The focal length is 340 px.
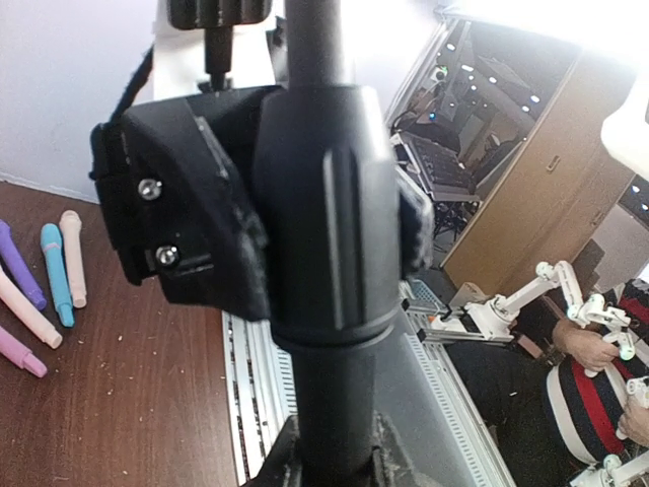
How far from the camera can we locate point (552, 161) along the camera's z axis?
2.290m

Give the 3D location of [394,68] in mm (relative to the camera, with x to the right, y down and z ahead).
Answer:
(147, -444, 731)

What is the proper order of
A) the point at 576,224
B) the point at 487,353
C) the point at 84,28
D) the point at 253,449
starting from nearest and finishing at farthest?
the point at 253,449 → the point at 84,28 → the point at 487,353 → the point at 576,224

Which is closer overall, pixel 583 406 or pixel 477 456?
pixel 477 456

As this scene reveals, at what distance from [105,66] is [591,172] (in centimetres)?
283.4

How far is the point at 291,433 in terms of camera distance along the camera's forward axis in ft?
0.253

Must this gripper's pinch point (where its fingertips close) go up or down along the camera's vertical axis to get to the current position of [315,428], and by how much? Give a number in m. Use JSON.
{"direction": "up", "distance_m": 0.017}

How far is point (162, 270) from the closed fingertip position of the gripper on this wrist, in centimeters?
7.1

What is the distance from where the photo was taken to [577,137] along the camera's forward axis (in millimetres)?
2088

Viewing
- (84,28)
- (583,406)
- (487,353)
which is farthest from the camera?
(487,353)

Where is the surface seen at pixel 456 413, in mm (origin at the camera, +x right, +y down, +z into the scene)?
(280, 363, 688)

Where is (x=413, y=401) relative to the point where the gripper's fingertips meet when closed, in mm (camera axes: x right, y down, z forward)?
(167, 259, 573)

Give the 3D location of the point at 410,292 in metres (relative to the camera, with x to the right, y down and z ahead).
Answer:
(0.229, 0.117, 1.004)

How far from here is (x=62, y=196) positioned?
24.87 inches

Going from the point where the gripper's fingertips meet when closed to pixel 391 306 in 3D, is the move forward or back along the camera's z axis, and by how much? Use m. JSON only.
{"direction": "back", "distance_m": 0.035}

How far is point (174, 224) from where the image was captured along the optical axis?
0.307 feet

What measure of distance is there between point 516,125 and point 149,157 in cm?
425.0

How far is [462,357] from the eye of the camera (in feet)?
2.855

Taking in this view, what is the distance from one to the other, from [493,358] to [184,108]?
1033 mm

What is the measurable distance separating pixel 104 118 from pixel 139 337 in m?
0.507

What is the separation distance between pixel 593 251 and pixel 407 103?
109.30 inches

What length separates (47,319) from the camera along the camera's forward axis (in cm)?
41.5

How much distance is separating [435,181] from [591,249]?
106.08 inches

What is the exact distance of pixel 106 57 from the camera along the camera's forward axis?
540 millimetres

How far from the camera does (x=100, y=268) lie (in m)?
0.555

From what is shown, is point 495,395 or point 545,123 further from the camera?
point 545,123

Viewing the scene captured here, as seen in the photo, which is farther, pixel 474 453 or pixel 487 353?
pixel 487 353
